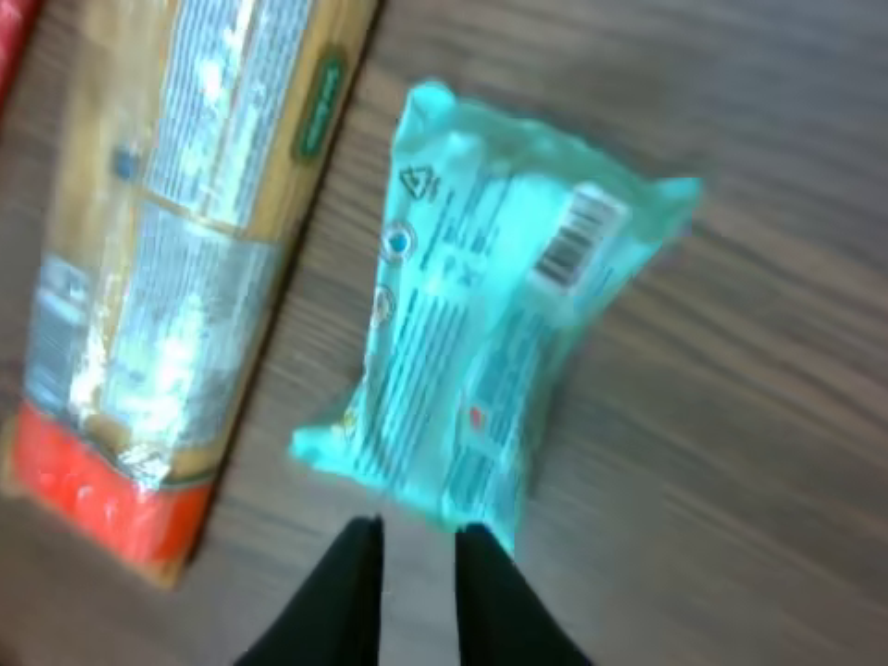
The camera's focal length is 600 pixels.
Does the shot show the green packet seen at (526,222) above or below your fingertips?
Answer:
In the shot, the green packet seen at (526,222) is above the fingertips.
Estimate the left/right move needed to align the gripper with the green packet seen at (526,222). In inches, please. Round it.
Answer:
Estimate: 1 in right.
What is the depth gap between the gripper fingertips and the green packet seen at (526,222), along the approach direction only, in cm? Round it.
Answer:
8 cm in the pointing direction.
